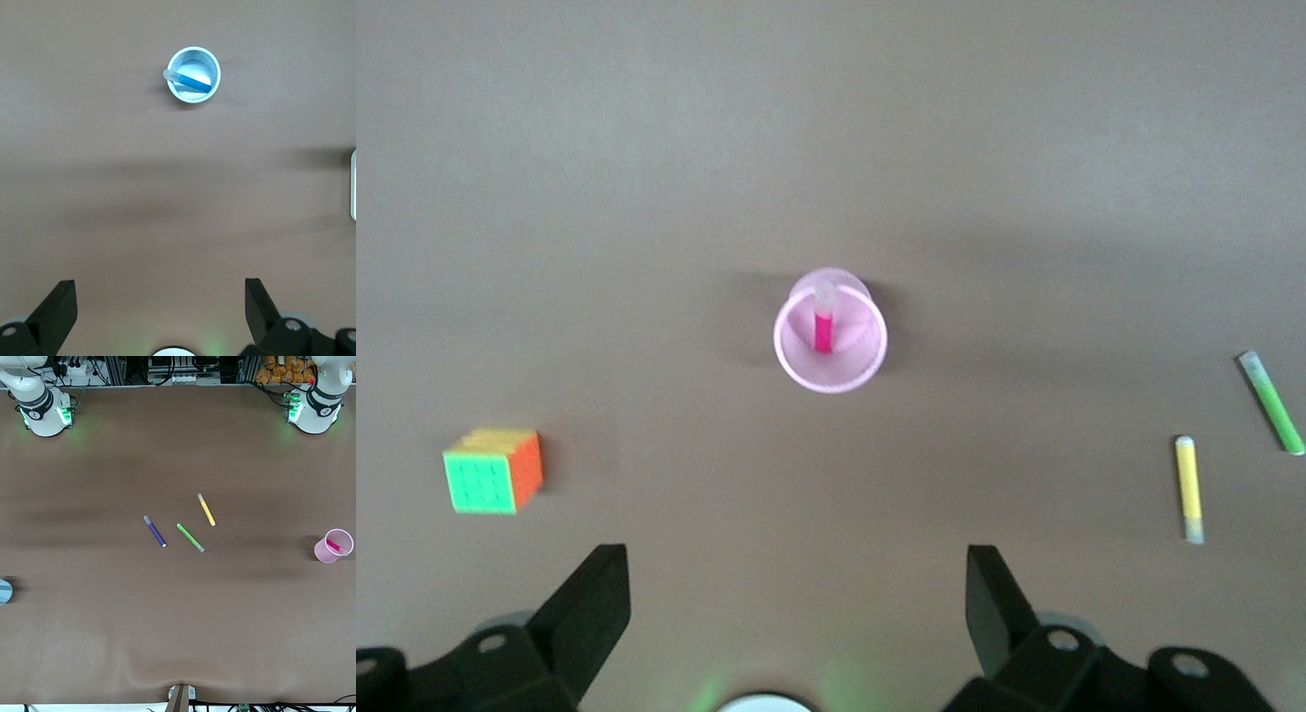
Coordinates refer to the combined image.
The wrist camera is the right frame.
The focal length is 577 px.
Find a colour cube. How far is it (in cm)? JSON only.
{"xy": [491, 470], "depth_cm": 53.6}
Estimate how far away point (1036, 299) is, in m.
0.554
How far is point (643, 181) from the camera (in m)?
0.514
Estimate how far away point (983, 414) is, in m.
0.590
